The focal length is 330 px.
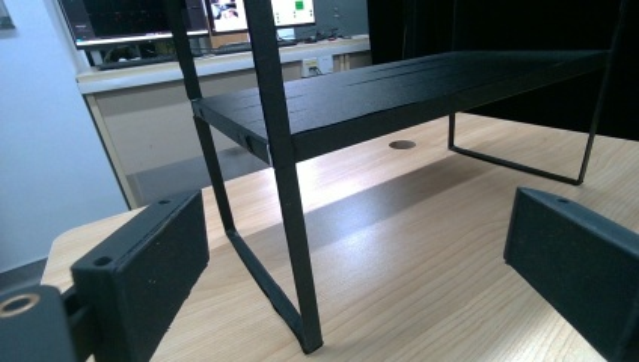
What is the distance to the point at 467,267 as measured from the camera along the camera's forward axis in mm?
174

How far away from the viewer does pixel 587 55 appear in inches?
7.76

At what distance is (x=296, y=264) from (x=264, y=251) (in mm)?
95

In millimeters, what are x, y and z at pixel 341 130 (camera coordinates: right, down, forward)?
(7, -17, 112)

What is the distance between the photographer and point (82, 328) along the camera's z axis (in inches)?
1.49

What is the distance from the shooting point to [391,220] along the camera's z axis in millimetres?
223

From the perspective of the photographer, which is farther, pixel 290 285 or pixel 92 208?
pixel 92 208

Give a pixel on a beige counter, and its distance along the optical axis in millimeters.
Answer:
[226,68], 676 millimeters

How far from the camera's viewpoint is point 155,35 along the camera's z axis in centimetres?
74.4

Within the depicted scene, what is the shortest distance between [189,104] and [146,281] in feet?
2.365

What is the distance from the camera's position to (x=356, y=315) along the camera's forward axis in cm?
15.3

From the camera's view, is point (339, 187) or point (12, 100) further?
point (12, 100)

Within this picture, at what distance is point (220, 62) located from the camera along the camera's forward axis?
2.193ft

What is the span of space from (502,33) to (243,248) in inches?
21.99

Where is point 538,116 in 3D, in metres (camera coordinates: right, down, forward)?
(0.380, -0.112, 0.564)

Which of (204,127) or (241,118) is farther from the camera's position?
(204,127)

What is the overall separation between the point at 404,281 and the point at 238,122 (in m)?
0.115

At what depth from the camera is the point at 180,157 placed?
0.718 metres
